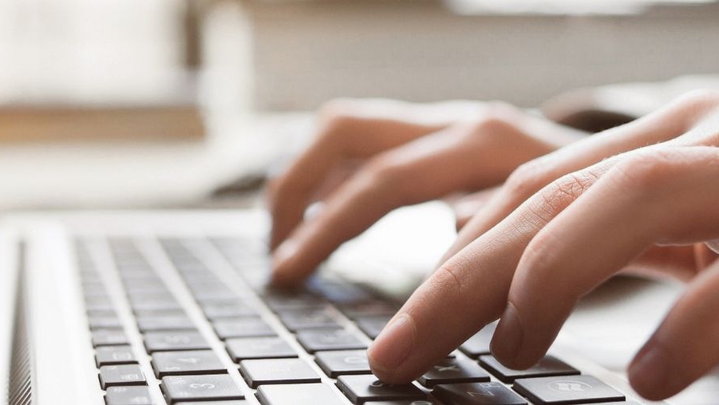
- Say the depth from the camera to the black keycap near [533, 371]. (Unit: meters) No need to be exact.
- About 0.23 m
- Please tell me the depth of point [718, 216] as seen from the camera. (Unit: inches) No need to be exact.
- About 8 in
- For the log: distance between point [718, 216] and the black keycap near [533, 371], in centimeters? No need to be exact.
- About 4 cm
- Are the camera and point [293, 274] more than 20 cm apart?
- Yes
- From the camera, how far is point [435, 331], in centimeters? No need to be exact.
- About 22 cm
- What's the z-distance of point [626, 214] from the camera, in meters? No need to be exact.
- About 0.21 m
